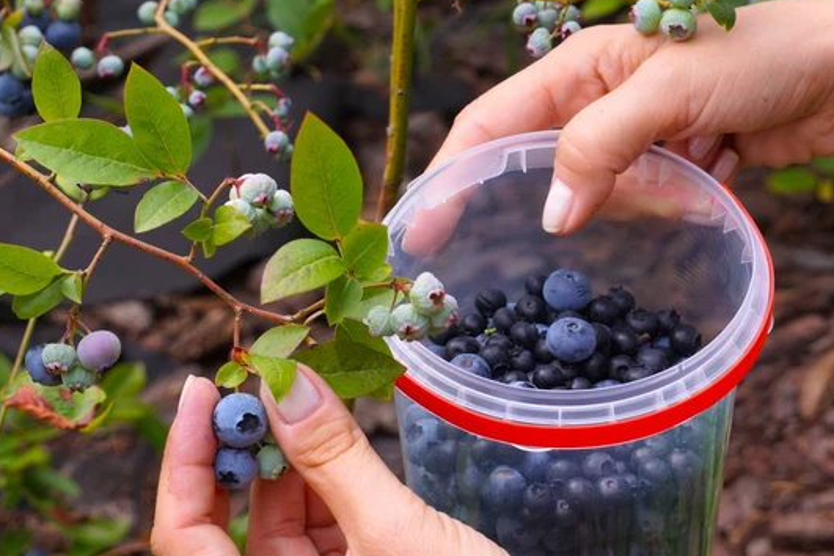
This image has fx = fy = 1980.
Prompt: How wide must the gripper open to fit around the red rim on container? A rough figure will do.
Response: 12 cm

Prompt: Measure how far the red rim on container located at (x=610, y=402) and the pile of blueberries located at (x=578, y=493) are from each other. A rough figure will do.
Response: 5 cm

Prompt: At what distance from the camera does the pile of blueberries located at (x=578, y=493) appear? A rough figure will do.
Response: 64 cm

